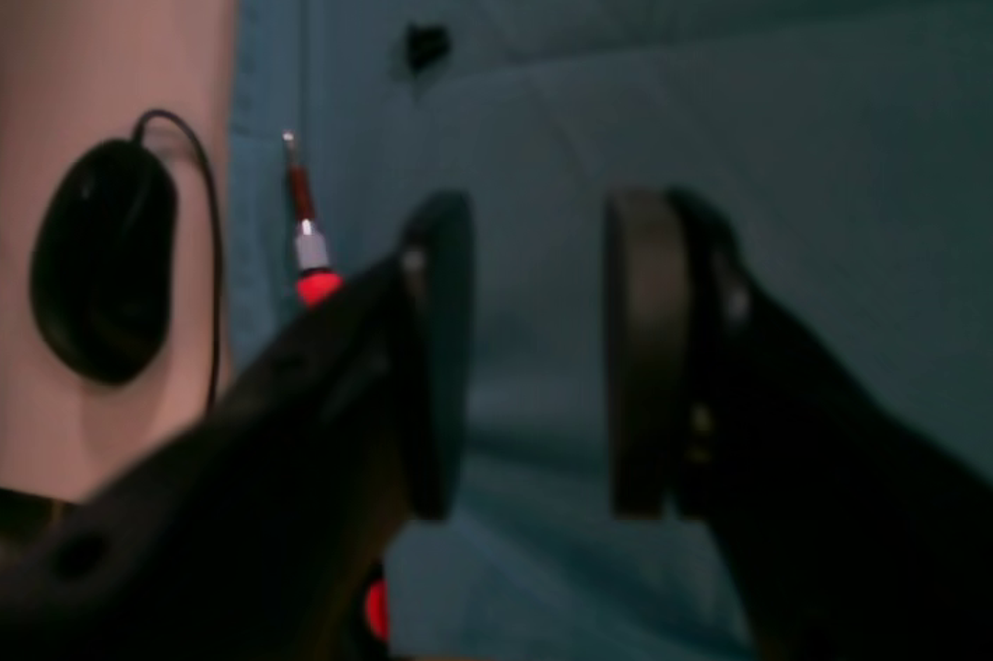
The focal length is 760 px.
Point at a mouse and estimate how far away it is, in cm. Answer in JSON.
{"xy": [101, 257], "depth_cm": 31.4}
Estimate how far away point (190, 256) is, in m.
0.325
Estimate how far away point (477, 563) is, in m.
0.248
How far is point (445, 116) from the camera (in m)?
0.259
